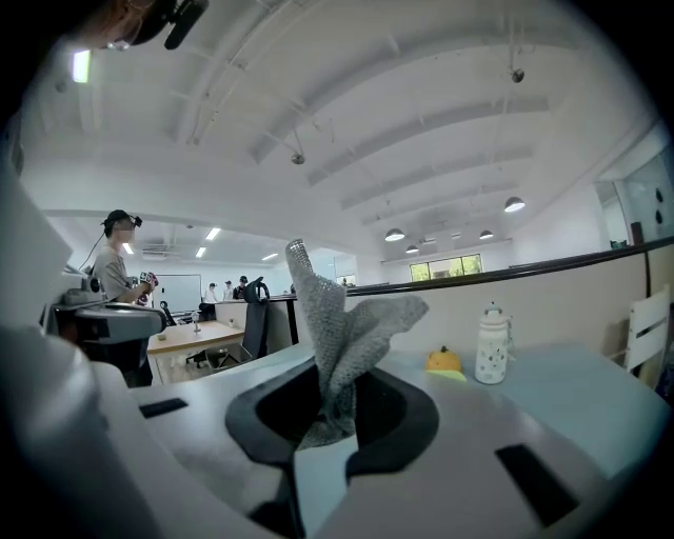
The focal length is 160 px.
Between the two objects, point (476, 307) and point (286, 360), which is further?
point (286, 360)

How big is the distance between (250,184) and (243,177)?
17.2 centimetres

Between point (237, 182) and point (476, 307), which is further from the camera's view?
point (237, 182)

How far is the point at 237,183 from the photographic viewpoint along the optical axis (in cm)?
218.2

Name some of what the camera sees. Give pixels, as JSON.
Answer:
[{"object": "grey cloth", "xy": [336, 317]}]

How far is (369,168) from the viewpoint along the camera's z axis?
324.9cm

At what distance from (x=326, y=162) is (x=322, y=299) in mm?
3809

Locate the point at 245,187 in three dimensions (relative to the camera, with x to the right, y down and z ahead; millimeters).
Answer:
(-1560, -1482, 2302)

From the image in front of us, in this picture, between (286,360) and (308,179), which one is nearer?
(286,360)

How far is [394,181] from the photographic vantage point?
3.730 metres

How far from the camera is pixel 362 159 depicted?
9.665 ft

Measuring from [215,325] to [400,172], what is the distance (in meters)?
4.671

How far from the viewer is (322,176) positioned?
10.808 ft

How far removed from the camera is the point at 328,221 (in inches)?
160.18

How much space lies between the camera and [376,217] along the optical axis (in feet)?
17.133

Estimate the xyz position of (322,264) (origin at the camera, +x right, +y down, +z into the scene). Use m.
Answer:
(-0.546, -0.362, 6.036)

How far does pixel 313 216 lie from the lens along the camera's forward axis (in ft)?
11.913

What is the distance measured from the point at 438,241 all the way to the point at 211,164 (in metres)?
6.661
